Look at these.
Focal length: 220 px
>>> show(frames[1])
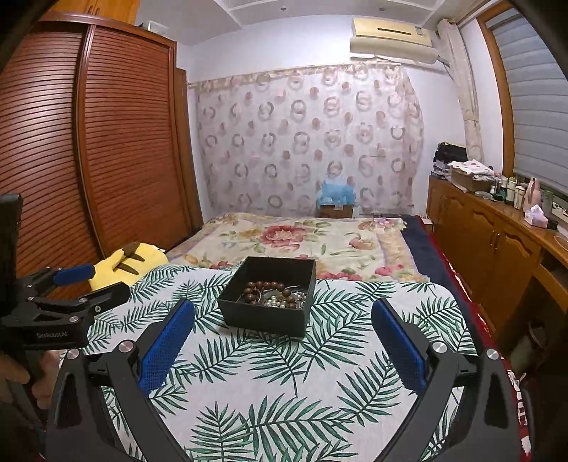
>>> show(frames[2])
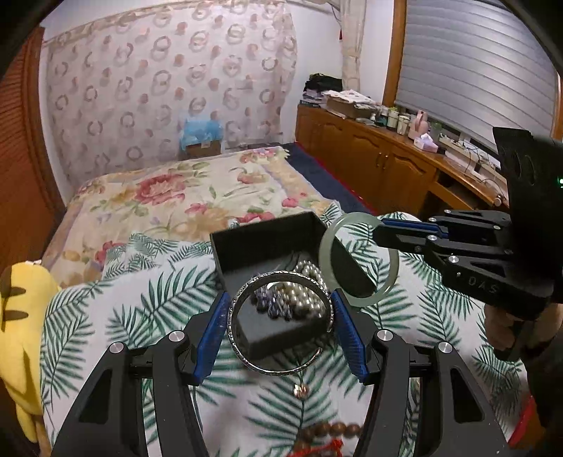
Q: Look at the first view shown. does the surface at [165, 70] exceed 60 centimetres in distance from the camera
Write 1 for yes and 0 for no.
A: 1
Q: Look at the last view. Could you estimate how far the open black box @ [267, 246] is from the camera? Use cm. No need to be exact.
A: 26
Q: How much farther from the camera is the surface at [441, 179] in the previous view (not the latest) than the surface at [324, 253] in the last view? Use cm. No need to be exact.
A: 144
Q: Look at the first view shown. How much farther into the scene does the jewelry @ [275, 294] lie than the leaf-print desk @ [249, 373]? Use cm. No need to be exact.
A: 11
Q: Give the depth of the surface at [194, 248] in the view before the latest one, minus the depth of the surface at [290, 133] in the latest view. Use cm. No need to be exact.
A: -98
